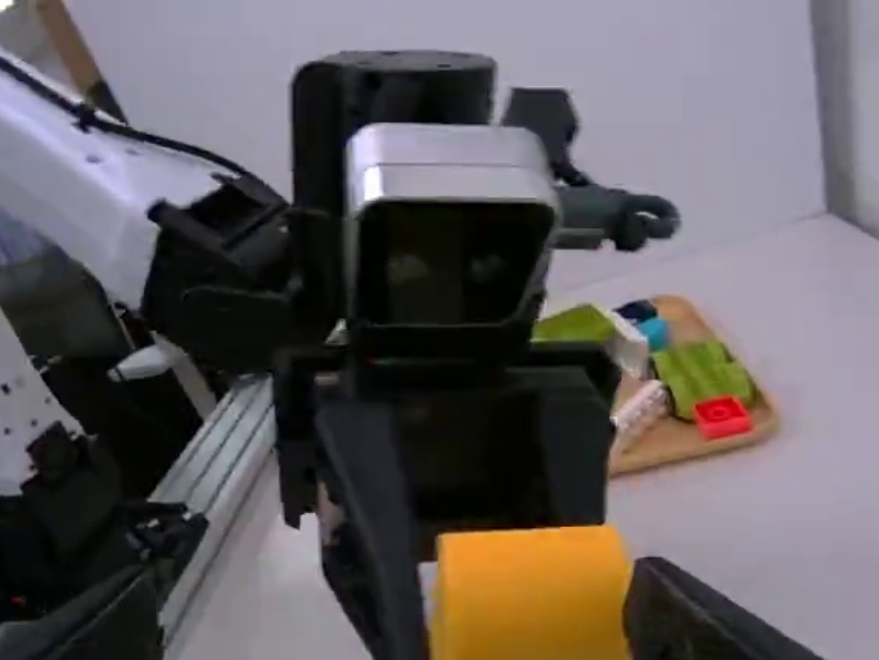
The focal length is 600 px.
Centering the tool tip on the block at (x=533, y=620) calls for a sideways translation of 1 in to the right.
